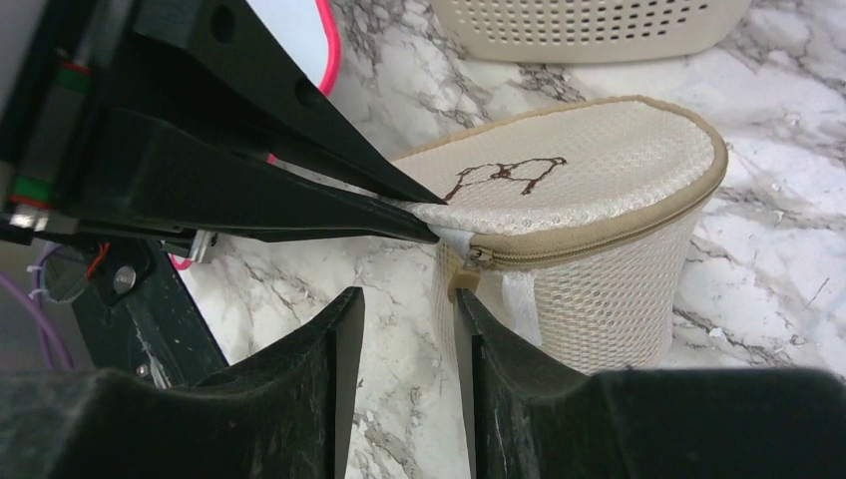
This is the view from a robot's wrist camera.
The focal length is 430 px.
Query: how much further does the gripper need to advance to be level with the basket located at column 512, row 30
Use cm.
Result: Looks like 25.5 centimeters.
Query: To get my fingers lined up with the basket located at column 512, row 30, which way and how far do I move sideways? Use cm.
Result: Around 7.6 centimeters right.
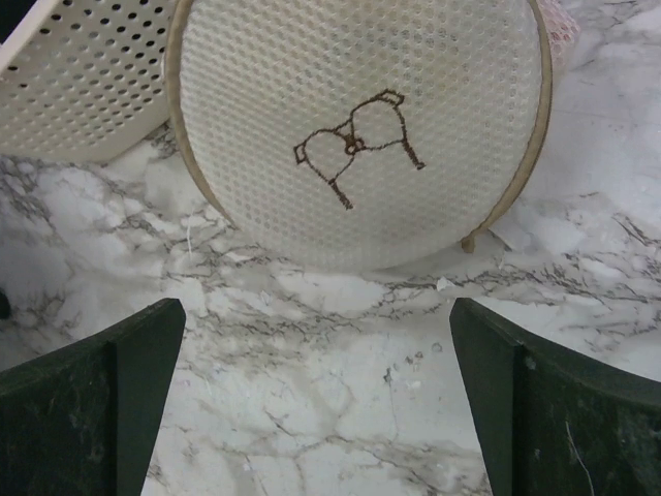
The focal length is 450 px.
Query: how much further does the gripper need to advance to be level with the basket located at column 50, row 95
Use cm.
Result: Looks like 15.8 centimeters.
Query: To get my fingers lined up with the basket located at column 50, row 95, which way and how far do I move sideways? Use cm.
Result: Around 15.9 centimeters left.
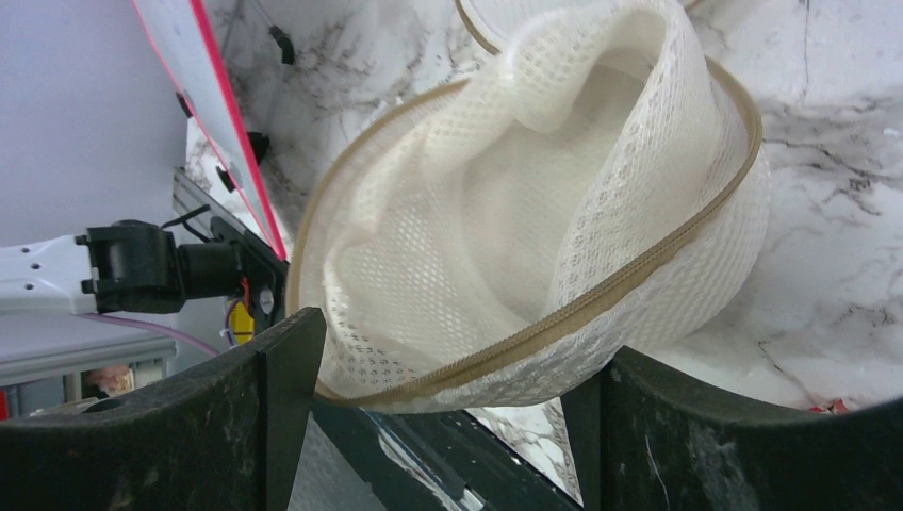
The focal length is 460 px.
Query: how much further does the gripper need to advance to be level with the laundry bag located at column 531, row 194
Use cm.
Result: Looks like 4.9 centimeters.
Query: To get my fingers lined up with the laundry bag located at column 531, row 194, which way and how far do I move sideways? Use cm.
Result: Around 3.7 centimeters right.
